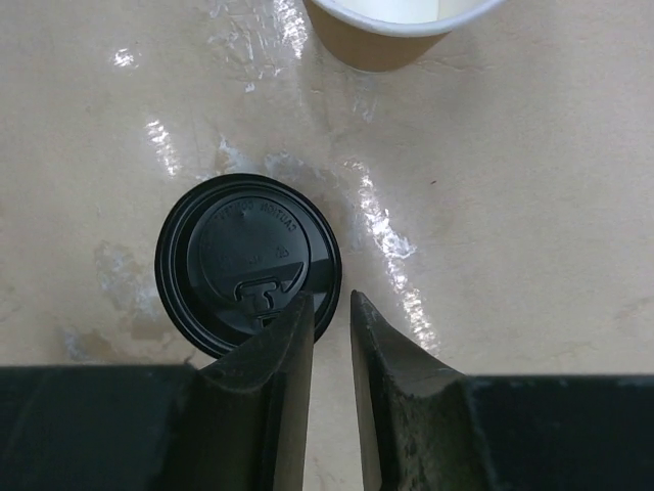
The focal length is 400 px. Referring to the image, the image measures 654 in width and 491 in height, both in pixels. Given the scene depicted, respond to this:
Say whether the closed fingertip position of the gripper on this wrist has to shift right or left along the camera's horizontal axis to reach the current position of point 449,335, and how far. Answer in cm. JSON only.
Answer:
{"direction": "right", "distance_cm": 6.5}

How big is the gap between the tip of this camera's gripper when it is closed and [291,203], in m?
0.063

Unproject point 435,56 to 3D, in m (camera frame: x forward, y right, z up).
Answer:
(0.202, 0.051, 0.099)

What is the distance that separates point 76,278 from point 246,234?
0.101 meters

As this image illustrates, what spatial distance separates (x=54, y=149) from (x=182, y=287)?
9.9cm

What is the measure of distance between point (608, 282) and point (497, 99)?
0.389 feet

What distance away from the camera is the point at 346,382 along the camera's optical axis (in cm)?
22.9

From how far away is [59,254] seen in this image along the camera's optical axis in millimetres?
216

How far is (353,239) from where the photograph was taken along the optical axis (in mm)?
216

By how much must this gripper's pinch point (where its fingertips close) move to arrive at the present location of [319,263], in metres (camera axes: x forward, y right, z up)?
(0.049, -0.006, 0.012)

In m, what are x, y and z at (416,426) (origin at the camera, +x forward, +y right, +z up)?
(0.044, 0.009, -0.019)

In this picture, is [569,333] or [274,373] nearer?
[274,373]

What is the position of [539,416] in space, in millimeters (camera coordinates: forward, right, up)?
(32, 16, -13)

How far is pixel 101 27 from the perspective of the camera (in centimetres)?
19.9

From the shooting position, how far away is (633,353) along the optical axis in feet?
0.746

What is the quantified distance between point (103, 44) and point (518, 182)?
225 mm

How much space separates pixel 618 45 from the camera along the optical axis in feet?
0.664

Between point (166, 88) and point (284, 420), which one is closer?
point (284, 420)

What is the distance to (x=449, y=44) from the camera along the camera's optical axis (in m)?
0.202

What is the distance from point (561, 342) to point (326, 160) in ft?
0.547

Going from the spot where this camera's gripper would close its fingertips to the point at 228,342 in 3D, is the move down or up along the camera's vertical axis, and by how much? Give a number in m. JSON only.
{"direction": "down", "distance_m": 0.028}

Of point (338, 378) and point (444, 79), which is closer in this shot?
point (444, 79)

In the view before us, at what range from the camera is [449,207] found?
0.703ft

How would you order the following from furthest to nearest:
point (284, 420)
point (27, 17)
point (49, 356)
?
1. point (49, 356)
2. point (27, 17)
3. point (284, 420)

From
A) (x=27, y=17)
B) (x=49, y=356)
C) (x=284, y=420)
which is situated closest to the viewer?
(x=284, y=420)

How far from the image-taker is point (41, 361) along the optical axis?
0.225 meters

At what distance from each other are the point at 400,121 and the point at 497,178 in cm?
6.0
